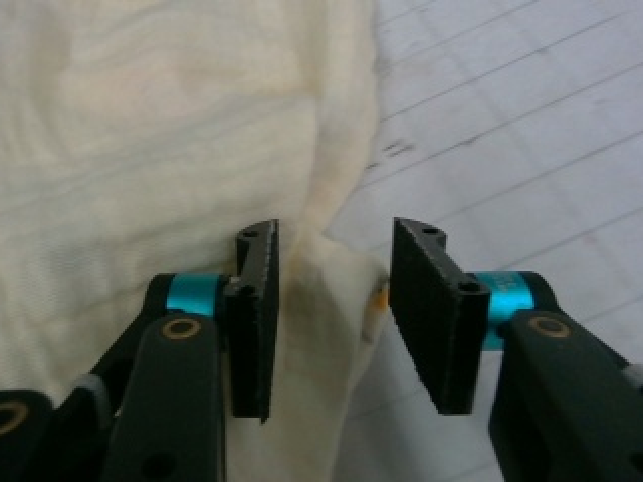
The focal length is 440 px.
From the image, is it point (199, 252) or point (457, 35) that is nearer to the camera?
point (199, 252)

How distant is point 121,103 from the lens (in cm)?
15.5

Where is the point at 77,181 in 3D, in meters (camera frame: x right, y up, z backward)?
(-0.078, 0.019, -0.134)

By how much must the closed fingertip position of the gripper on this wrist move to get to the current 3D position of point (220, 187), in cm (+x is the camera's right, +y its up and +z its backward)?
(-2.8, 2.1, -0.4)

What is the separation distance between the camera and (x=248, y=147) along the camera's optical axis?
12.2 cm

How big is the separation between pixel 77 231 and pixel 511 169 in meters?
0.123

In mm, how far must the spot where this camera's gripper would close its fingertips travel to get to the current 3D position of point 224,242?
28

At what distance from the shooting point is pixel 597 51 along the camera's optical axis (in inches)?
5.40

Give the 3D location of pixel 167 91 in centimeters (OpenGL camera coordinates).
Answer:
(-5.5, 5.3, -15.2)

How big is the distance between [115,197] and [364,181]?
7.3 cm

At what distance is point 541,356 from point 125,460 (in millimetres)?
55

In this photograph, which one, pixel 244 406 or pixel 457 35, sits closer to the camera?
pixel 244 406

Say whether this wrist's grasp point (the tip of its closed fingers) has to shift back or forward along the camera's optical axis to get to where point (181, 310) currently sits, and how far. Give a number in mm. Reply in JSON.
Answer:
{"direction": "back", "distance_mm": 37}

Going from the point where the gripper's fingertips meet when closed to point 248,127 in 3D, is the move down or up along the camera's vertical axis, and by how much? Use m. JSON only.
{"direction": "up", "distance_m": 0.040}

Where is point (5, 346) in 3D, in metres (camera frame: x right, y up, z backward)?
(-0.080, -0.027, -0.104)

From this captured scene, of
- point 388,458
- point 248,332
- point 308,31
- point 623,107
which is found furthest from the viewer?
point 308,31

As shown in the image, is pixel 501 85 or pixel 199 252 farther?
pixel 501 85

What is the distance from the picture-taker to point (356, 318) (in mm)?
98

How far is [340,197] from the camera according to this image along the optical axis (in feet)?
0.404

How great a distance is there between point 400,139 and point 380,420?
0.081 meters

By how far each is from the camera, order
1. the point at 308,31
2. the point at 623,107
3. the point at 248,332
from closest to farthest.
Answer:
the point at 248,332 < the point at 623,107 < the point at 308,31

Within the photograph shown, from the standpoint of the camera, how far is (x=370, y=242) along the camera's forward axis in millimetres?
119

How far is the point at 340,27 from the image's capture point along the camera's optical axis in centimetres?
14.6

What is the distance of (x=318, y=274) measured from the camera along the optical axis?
10.3cm

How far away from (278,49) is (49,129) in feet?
0.297

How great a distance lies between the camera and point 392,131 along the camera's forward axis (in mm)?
139

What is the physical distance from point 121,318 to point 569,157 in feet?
0.425
